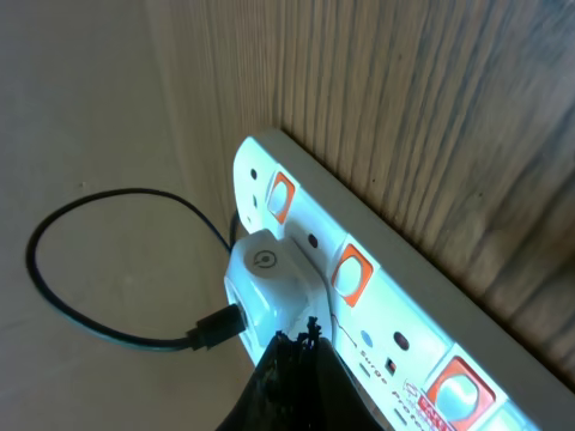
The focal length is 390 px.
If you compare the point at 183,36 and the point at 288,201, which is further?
the point at 183,36

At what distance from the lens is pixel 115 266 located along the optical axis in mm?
571

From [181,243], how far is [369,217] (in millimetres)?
490

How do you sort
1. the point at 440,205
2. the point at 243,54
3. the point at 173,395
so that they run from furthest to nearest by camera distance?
the point at 173,395
the point at 243,54
the point at 440,205

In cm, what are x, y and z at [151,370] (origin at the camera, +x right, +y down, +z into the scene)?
(-27.0, 31.0, 79.0)

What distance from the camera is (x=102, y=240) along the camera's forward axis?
53.0cm

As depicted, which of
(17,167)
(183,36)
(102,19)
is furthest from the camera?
(17,167)

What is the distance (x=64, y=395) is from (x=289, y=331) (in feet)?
2.409

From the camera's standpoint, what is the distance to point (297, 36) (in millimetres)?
171

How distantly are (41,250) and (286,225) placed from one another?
0.437 metres

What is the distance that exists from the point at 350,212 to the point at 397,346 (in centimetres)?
5.5

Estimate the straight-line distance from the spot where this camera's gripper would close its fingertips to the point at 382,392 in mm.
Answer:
79

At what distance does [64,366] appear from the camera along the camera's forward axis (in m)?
0.658

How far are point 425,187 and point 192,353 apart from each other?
0.791m

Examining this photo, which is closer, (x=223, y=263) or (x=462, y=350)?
(x=462, y=350)

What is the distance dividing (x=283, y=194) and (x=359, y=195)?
0.120 feet

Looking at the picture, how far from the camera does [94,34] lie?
14.71 inches

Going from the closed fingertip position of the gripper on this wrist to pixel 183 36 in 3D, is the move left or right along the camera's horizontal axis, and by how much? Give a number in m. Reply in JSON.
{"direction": "left", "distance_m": 0.086}

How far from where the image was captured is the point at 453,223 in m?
0.127

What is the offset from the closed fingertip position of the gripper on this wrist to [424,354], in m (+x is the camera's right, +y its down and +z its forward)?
(0.039, 0.011, 0.028)

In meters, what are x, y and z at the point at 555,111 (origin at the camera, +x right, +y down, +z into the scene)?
(0.063, -0.025, 0.088)

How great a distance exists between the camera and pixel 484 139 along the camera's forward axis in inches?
4.18

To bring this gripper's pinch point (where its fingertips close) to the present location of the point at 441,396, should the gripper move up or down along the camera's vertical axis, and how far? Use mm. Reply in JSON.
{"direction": "down", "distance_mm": 23}

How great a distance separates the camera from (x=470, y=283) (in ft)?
0.422

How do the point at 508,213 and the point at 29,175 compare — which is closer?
the point at 508,213

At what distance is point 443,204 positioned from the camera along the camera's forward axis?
0.128m

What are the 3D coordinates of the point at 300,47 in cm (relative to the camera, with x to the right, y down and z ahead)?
(0.6, -7.5, 17.2)
